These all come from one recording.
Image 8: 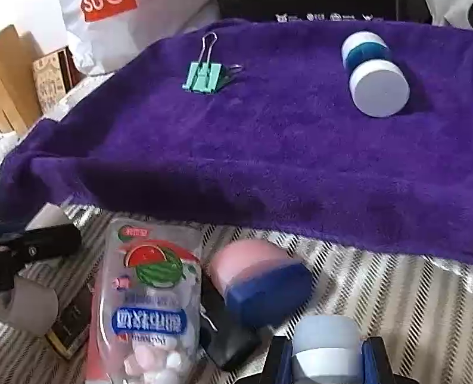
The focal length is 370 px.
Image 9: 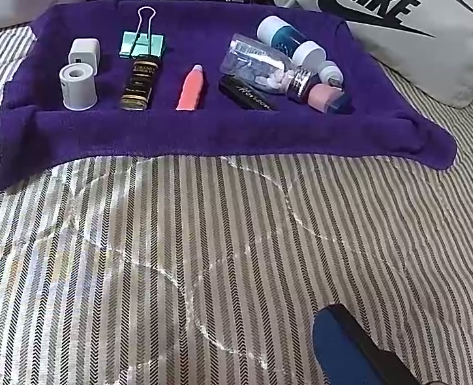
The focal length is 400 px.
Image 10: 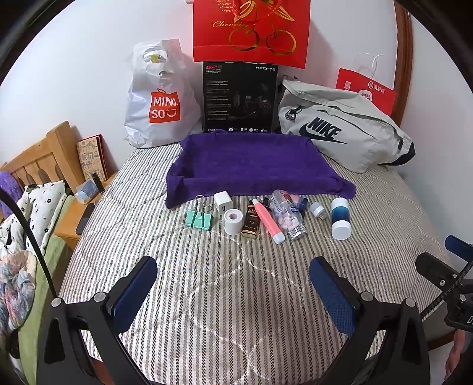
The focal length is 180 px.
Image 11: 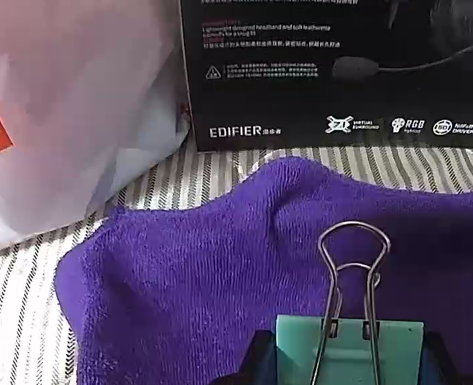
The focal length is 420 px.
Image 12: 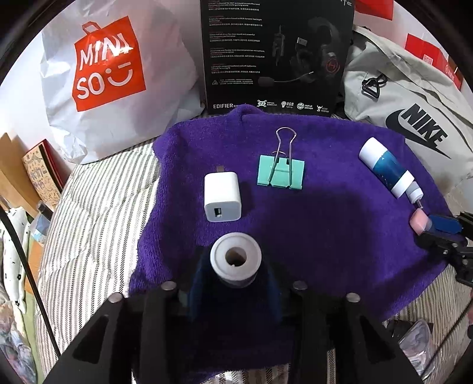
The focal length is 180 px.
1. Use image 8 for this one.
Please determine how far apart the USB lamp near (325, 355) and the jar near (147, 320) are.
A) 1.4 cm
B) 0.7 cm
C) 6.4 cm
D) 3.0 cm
C) 6.4 cm
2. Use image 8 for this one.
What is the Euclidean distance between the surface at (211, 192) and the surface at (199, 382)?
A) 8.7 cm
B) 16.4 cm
A) 8.7 cm
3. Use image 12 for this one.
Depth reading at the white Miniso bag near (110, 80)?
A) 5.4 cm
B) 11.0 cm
B) 11.0 cm
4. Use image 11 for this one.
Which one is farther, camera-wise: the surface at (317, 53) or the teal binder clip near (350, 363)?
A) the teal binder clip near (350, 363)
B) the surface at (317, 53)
B) the surface at (317, 53)
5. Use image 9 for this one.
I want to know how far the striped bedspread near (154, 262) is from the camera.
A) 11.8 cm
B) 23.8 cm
B) 23.8 cm
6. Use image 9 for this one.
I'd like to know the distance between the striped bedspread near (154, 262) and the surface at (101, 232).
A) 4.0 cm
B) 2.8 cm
A) 4.0 cm
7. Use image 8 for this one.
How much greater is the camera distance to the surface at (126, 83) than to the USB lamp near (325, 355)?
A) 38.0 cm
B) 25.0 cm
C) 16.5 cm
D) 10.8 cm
B) 25.0 cm
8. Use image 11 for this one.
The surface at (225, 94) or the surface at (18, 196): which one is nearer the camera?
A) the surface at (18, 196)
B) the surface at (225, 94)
A) the surface at (18, 196)
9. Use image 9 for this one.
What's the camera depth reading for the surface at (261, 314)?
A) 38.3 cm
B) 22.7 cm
B) 22.7 cm
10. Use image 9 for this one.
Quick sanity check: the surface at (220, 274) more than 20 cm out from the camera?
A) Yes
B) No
A) Yes
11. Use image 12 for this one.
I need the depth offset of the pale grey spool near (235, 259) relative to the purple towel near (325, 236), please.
-2.7 cm
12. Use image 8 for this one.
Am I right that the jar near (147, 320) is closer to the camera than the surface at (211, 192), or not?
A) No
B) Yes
B) Yes
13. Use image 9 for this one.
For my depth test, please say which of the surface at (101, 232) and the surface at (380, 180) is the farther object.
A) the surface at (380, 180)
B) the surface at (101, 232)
A) the surface at (380, 180)
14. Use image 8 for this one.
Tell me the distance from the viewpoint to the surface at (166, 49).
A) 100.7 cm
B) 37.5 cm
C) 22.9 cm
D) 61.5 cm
B) 37.5 cm
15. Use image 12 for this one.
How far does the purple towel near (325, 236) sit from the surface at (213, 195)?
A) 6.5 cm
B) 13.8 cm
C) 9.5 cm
C) 9.5 cm
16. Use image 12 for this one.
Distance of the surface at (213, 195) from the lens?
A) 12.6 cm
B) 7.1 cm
A) 12.6 cm
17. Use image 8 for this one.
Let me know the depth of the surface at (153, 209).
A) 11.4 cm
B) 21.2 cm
B) 21.2 cm
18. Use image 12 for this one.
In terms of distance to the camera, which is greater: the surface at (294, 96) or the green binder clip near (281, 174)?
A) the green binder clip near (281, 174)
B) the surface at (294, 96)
B) the surface at (294, 96)
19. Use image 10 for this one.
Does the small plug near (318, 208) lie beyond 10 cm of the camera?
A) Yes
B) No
A) Yes
